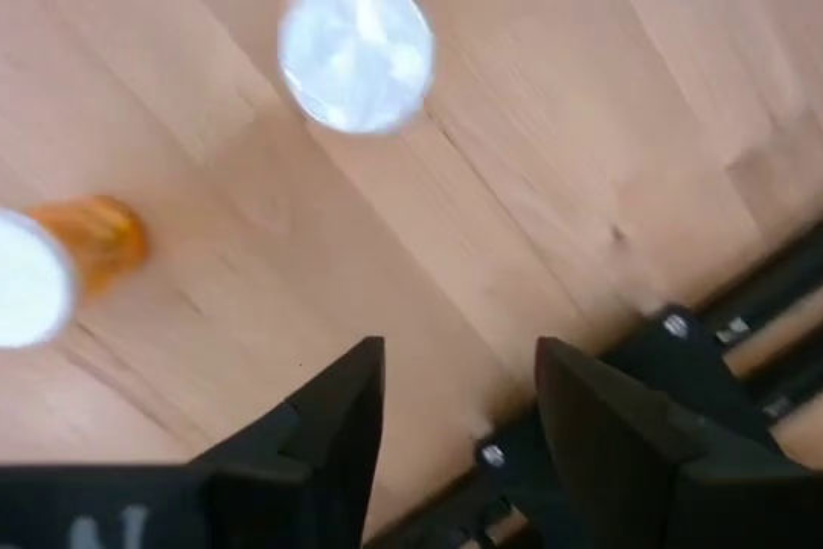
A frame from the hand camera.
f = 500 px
**Give the up/down error between the gripper's forward axis and the white cap located at (5, 272), measured in the wrist camera view. In centimeters, please. Digits only. Count down as positive.**
-0.2

**I need to center on the white cap located at (5, 272). Shift left or right?**
left

**how far do I still have to push forward to be even with the white cap located at (5, 272)
In centimeters, please. Digits only.**
4.7

